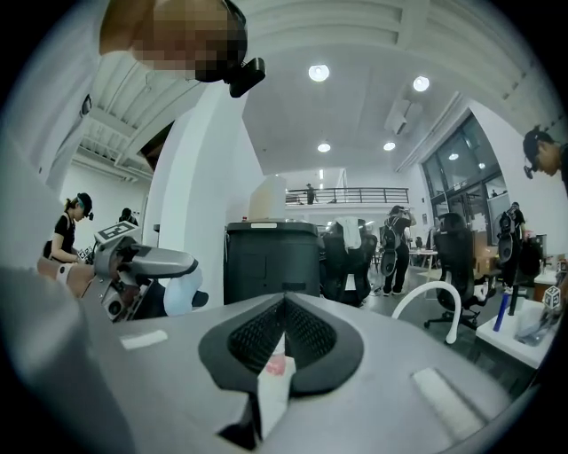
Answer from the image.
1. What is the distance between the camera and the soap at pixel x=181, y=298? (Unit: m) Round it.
0.13 metres
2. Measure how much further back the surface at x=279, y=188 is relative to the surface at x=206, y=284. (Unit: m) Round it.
1.35 metres
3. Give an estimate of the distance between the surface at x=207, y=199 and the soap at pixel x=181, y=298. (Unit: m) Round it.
0.52 metres
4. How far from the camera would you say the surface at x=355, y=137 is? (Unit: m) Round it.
4.49 metres
